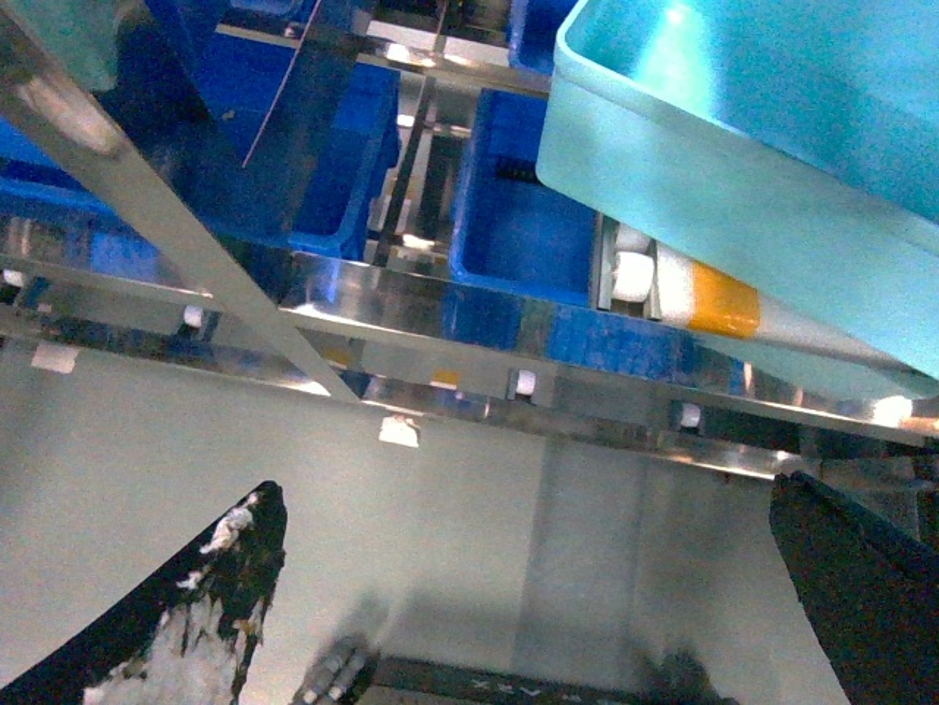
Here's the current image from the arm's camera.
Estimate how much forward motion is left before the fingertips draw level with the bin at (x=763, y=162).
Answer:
19.8 cm ahead.
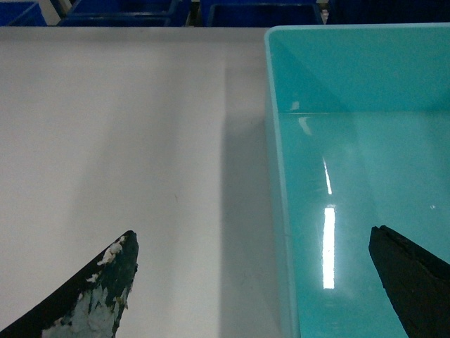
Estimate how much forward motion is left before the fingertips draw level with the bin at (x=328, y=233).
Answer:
11.2 cm ahead.
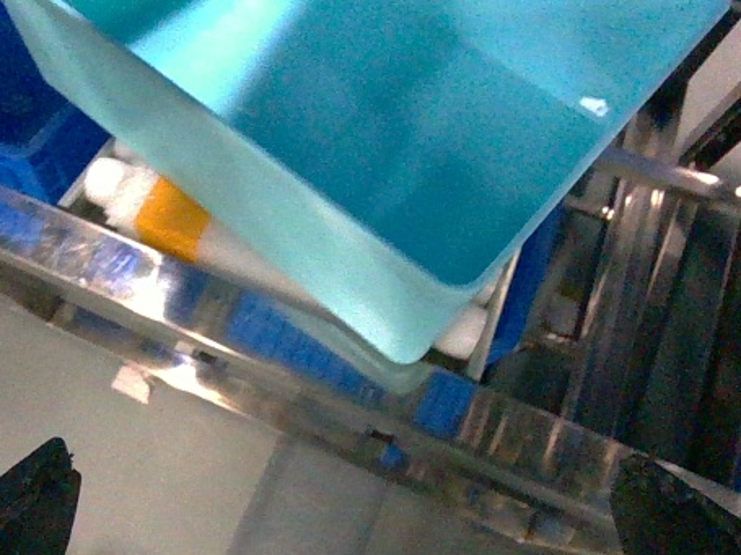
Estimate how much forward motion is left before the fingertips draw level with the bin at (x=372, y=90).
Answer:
37.1 cm ahead.
